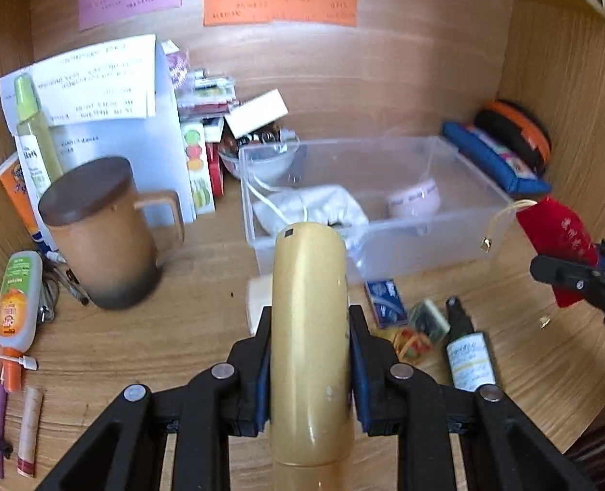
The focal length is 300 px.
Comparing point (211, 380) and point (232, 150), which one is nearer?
point (211, 380)

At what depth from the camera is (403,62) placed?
1.249 ft

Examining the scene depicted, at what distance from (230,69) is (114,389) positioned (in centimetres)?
38.7

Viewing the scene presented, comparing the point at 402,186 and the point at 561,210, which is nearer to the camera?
the point at 561,210

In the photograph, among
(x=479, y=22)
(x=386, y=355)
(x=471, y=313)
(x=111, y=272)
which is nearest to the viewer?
(x=386, y=355)

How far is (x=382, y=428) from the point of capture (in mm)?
64

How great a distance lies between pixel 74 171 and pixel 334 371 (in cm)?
26.0

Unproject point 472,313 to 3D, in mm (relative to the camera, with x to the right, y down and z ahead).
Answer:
(158, 64, 239)

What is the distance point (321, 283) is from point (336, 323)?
13 mm

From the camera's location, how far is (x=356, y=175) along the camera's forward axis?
362mm

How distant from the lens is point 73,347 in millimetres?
197

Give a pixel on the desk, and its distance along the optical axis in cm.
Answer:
[169, 324], 22.8 cm

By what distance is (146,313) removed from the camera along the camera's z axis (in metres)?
0.235

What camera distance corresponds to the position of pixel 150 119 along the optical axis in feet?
0.801

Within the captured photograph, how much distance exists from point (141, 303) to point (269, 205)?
0.492ft

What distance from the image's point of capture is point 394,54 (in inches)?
14.54

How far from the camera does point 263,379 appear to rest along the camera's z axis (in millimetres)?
77

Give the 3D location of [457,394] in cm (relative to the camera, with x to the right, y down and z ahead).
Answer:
(4.3, 4.2, 6.7)
